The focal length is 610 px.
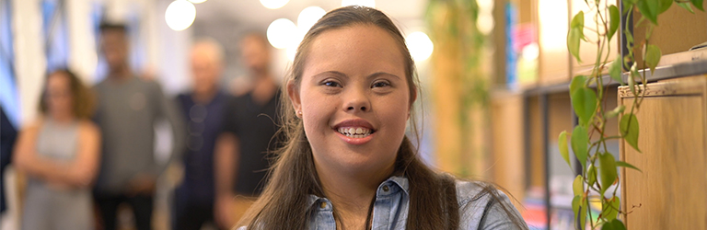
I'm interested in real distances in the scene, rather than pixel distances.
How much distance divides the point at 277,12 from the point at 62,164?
20.6 feet

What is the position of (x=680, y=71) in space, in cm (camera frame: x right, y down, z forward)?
(51, -7, 95)

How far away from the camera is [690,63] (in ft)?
3.01

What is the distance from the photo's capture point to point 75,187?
135 inches

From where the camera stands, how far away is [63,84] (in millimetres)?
3502

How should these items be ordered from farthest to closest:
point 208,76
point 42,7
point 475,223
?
1. point 42,7
2. point 208,76
3. point 475,223

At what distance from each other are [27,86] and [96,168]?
4.40 ft

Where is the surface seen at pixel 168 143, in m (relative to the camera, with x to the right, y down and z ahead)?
(-2.33, 0.35, 7.71)

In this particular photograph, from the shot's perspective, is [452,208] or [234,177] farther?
[234,177]

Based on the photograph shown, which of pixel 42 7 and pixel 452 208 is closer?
pixel 452 208

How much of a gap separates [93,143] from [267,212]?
2.61 metres

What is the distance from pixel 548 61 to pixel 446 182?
3.51ft

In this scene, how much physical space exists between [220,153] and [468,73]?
1604 mm

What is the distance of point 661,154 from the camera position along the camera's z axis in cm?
101

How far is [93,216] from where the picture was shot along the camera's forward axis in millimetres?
3605

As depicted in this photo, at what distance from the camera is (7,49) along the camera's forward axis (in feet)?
13.9

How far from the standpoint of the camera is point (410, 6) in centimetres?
869

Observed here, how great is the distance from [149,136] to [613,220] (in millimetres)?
3315

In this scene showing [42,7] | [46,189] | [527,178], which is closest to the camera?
[527,178]

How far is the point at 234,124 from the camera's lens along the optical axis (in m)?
3.67

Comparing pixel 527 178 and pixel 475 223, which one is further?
pixel 527 178

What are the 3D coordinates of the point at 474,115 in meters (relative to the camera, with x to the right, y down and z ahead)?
(0.78, 0.00, 3.92)

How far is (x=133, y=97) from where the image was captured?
379 cm
